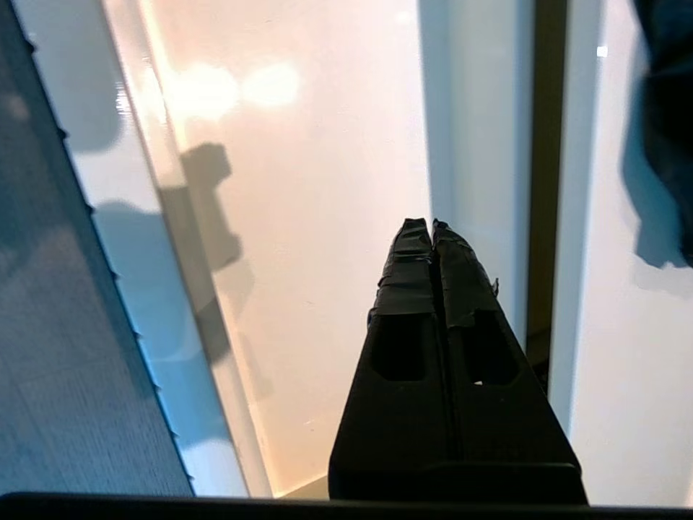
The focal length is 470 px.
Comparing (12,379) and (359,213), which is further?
(12,379)

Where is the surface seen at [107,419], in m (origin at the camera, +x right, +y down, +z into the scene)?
(-0.293, 0.197, 0.596)

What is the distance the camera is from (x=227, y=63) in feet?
0.779

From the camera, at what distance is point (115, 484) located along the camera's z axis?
627 mm

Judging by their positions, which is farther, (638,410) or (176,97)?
(638,410)

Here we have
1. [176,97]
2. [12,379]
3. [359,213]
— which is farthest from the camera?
[12,379]

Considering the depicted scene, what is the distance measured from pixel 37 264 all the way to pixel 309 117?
401 mm

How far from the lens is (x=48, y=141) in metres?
0.492

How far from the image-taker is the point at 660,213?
0.243 m

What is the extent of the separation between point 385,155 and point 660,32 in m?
0.154

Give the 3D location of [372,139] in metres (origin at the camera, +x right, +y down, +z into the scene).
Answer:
(0.017, -0.073, 0.284)

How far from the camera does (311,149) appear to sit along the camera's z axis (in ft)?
0.881

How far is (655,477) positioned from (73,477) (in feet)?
2.120

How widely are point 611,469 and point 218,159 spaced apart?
0.337m

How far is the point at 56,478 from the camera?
23.40 inches

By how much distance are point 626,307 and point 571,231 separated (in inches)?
2.80

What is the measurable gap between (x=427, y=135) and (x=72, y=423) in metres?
0.546

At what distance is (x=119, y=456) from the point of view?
618 mm

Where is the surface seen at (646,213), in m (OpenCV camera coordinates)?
(0.163, -0.025, 0.239)

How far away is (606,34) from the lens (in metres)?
0.191

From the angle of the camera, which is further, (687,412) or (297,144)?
(687,412)

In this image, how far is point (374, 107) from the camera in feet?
0.915

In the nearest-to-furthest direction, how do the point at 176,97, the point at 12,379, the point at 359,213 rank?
the point at 176,97, the point at 359,213, the point at 12,379
